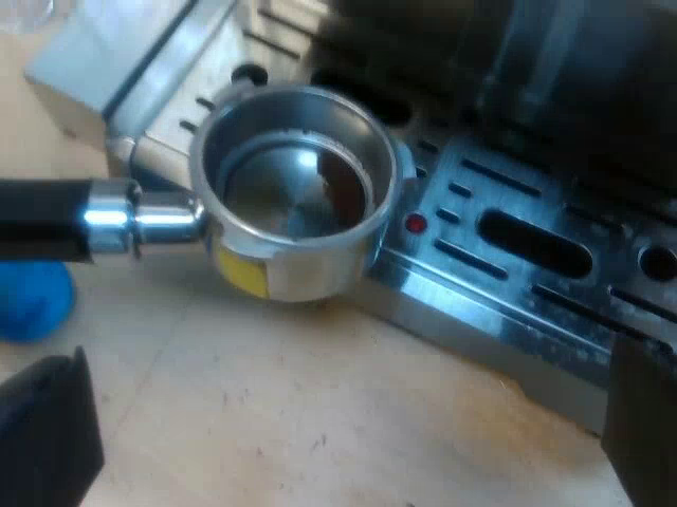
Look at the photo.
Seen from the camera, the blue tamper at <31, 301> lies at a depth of 32.1 centimeters.
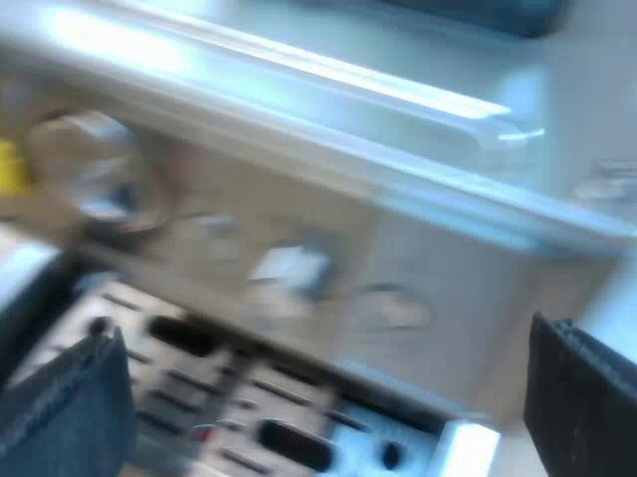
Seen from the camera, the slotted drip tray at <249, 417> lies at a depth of 38.3 centimeters.
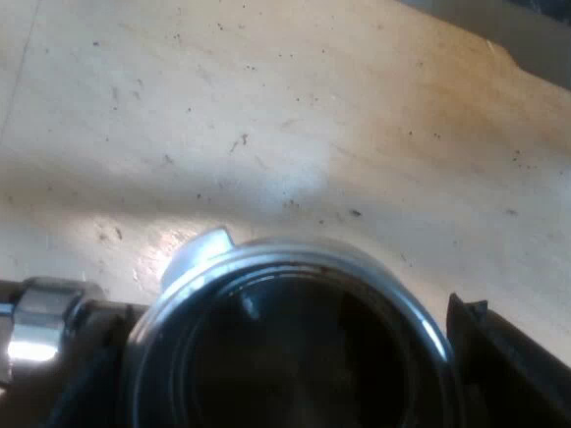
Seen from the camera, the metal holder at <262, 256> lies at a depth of 10.5 centimeters.
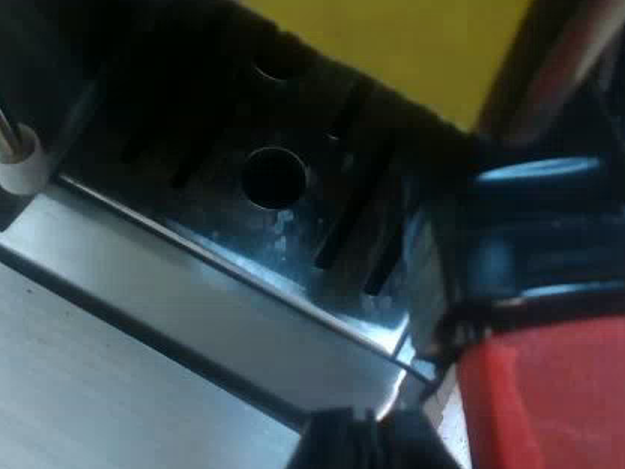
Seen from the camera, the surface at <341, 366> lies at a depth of 24.6 centimeters.
